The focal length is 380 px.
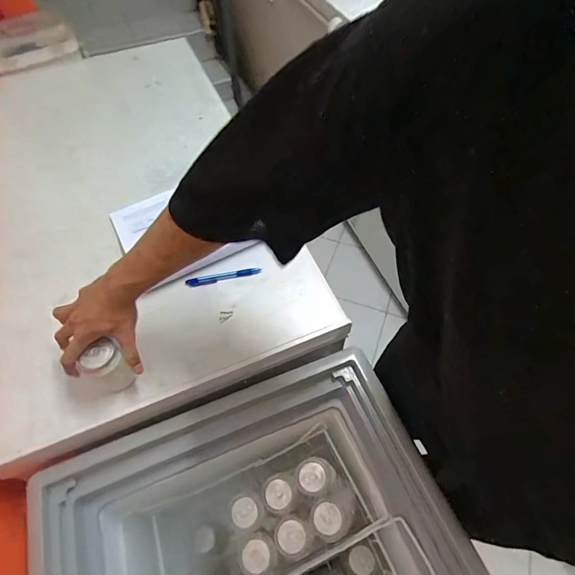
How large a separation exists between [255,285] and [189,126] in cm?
49.0

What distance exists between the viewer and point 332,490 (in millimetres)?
649

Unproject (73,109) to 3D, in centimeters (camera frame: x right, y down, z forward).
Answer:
(-67.2, -55.9, 118.9)

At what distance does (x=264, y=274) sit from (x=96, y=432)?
14.57 inches

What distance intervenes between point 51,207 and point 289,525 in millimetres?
778

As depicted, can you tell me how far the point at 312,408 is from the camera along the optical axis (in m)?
0.66

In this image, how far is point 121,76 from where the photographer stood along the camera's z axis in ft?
3.61

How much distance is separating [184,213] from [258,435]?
40.5cm

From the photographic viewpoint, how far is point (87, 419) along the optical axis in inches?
22.78

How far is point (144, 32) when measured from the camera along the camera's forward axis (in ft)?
6.02

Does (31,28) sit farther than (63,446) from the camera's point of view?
Yes

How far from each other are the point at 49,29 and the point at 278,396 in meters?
1.31

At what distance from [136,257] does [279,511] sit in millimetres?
487

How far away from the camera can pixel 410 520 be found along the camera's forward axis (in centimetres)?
58.6

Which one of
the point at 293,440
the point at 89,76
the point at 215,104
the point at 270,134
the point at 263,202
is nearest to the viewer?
the point at 270,134

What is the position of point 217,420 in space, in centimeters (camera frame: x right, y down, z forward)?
(-11.3, 21.4, 61.2)

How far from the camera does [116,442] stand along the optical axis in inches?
22.96

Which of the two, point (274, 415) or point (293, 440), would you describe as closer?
point (274, 415)

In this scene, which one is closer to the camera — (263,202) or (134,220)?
(263,202)

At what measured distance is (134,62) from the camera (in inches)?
41.89

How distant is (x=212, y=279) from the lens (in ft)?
2.29

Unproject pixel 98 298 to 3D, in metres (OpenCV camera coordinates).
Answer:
(-0.258, 0.016, 0.516)

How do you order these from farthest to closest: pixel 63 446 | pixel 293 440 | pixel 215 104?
1. pixel 215 104
2. pixel 293 440
3. pixel 63 446
